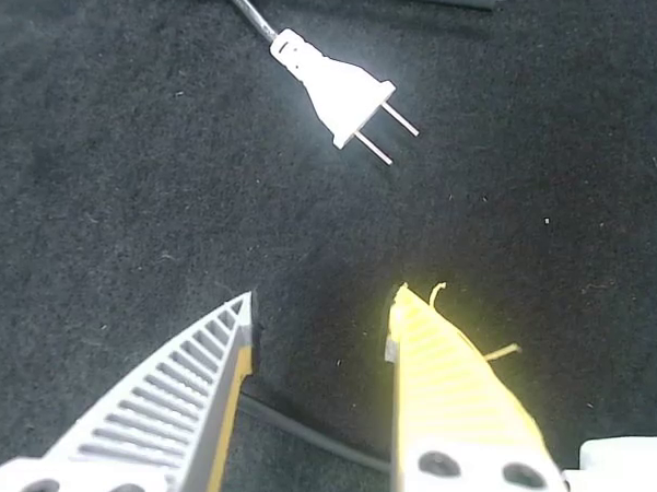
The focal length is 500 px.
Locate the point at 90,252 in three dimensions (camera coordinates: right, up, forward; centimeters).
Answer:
(-7.8, -0.2, 16.0)

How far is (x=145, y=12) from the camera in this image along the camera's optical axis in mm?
170

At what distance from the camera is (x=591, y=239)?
0.172 metres

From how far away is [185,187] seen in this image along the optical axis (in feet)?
0.539

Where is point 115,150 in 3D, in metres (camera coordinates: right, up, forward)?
(-0.071, 0.032, 0.164)

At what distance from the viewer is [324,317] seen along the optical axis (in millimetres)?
163

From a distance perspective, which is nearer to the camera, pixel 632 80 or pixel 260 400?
pixel 260 400

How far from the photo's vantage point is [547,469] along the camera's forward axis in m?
0.073

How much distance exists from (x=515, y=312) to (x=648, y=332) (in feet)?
0.148

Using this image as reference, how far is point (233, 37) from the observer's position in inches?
6.73

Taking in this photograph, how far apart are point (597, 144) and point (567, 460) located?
0.105m

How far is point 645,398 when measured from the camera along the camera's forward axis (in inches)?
6.60

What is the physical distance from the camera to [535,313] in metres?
0.168

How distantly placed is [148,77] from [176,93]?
0.037ft

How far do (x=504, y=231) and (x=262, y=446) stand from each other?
0.106 metres

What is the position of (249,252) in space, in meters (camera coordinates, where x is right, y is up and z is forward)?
(-0.026, -0.002, 0.164)

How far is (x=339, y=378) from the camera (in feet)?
0.528

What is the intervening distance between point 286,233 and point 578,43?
4.88 inches

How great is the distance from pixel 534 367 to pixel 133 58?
169 millimetres
